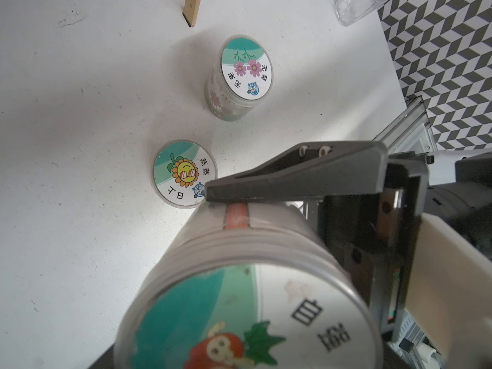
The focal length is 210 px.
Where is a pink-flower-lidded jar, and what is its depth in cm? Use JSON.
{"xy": [239, 83], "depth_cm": 28.4}
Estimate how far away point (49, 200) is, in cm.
27.5
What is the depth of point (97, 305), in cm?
30.3
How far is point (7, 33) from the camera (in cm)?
25.3
